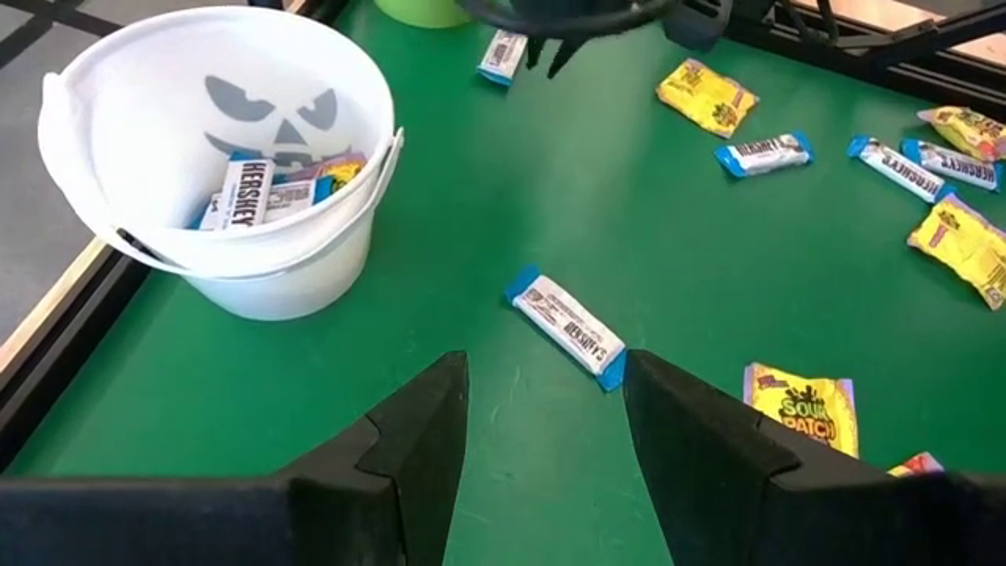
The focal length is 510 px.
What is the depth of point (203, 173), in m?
0.315
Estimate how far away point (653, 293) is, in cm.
35.7
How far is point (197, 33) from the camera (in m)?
0.263
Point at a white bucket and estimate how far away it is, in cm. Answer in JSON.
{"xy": [211, 80], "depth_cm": 28.4}
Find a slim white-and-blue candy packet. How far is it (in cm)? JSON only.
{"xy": [536, 293], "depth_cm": 33.4}
